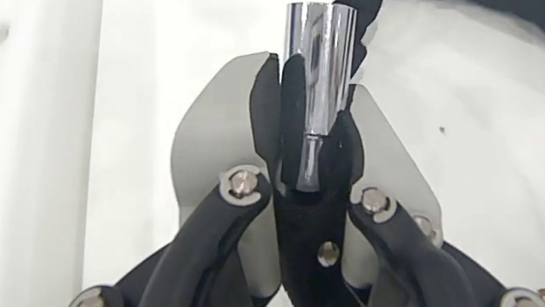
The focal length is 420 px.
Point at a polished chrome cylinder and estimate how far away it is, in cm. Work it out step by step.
Location: (320, 30)
Endpoints: (313, 191), (321, 2)
Span in pixels = sqrt((321 - 313)^2 + (191 - 2)^2) = 189 px
Physical span ≈ 5.2 cm
Distance = focal length * physical span / span in pixels = 420 * 5.2 / 189 = 11.6 cm
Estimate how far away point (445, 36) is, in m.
0.21
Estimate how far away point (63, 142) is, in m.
0.19
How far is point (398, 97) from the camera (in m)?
0.20
